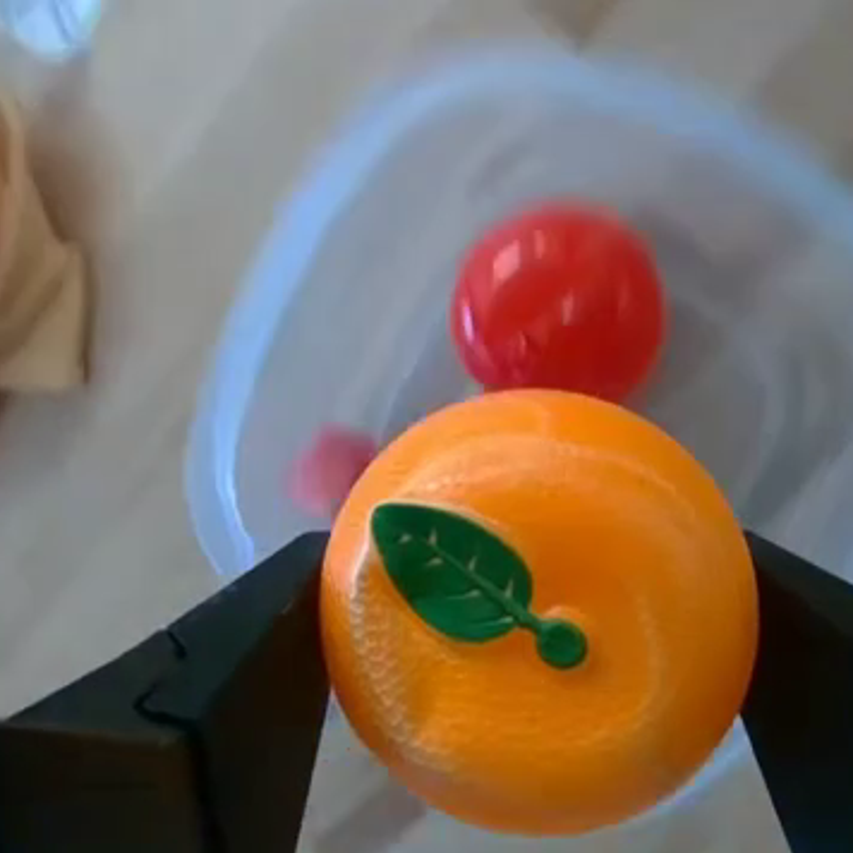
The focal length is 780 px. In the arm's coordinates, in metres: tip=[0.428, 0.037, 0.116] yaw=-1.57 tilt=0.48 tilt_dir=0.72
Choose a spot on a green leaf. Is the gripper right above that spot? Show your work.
Green leaf: pixel (456, 573)
Going straight down, the gripper lands at: (542, 574)
Gap right in the picture ≈ 0.000 m
Gap up in the picture ≈ 0.006 m
Picture right, in the arm's axes = (cos(yaw), sin(yaw)) = (cos(-1.57), sin(-1.57)) = (0.001, -1.000)
Picture up, in the arm's axes = (-sin(yaw), cos(yaw)) = (1.000, 0.001)
Move = gap right × picture right + gap up × picture up = 0.000 × (0.001, -1.000) + 0.006 × (1.000, 0.001) = (0.006, 0.000) m
Goal = tip + move = (0.428, 0.037) + (0.006, 0.000) = (0.434, 0.037) m
Distance to move = √(0.006² + 0.000²) = 0.006 m
Lined up (within 0.02 m)? 0.006 < 0.02, so yes
